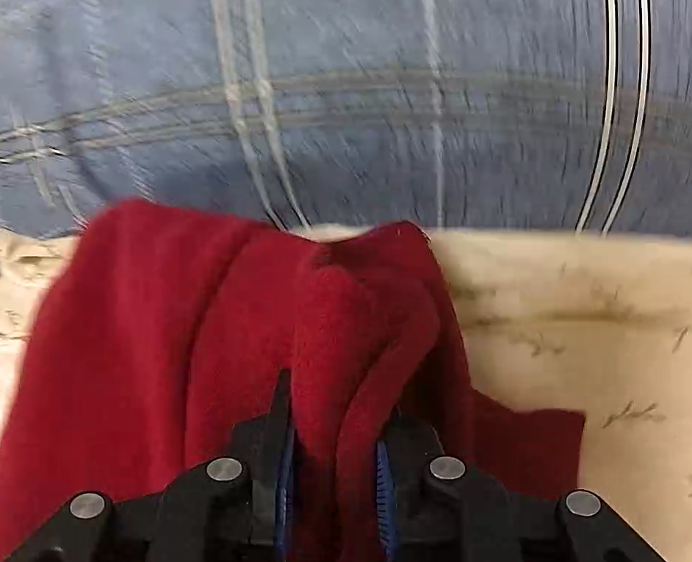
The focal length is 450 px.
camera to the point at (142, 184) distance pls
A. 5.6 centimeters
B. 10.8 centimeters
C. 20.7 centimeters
C
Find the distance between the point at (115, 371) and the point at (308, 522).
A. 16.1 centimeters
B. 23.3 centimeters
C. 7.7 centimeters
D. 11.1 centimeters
C
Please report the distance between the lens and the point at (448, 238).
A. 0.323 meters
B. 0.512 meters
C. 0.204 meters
C
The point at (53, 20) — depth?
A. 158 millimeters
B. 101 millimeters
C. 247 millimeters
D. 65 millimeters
A
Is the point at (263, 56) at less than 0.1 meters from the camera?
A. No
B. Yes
A
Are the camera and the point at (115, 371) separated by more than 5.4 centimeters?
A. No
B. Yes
B
